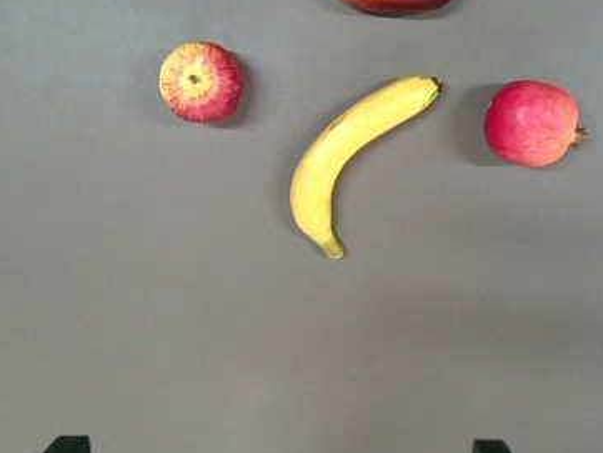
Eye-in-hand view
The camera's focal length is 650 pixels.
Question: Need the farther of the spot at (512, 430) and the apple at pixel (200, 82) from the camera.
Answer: the spot at (512, 430)

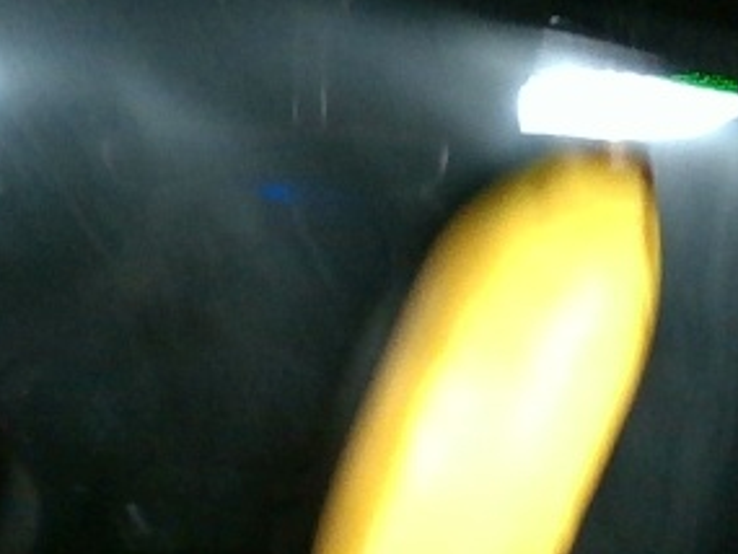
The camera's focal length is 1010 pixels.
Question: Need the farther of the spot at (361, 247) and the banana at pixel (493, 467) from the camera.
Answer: the spot at (361, 247)

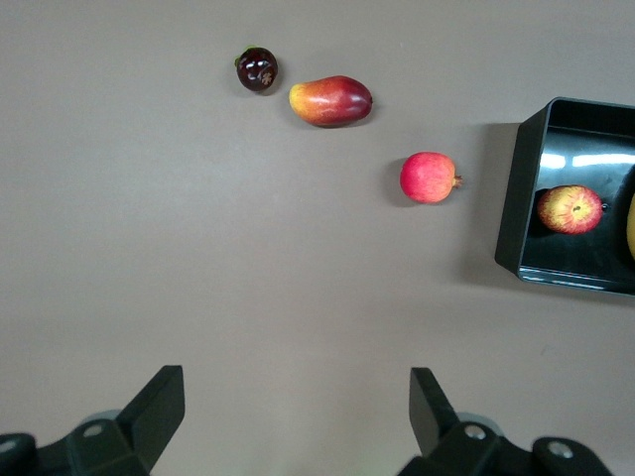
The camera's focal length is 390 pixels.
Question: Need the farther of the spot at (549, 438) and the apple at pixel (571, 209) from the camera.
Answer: the apple at pixel (571, 209)

